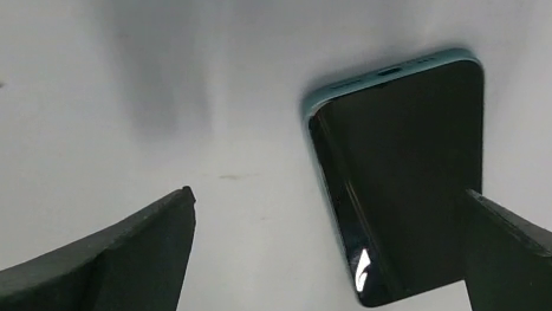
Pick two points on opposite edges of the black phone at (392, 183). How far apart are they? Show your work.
Real size ≈ 7.0 cm
Edge pixels: (329, 202), (481, 157)
Size in the image = sqrt((481 - 329)^2 + (202 - 157)^2) = 159 px
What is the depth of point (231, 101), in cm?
16.9
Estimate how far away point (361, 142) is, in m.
0.18
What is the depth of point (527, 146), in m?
0.22
